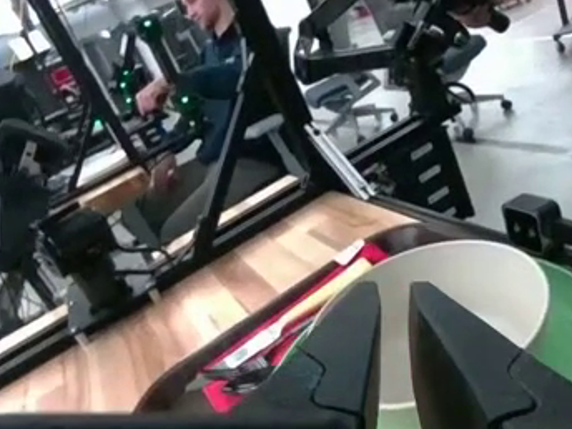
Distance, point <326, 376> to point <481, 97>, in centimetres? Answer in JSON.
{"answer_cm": 397.1}
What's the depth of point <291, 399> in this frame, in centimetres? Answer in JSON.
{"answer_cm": 6.2}
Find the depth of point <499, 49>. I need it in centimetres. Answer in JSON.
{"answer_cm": 483.5}
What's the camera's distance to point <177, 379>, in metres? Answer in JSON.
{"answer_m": 0.550}
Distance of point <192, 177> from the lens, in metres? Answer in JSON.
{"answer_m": 2.222}
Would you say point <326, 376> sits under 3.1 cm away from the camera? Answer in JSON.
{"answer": false}
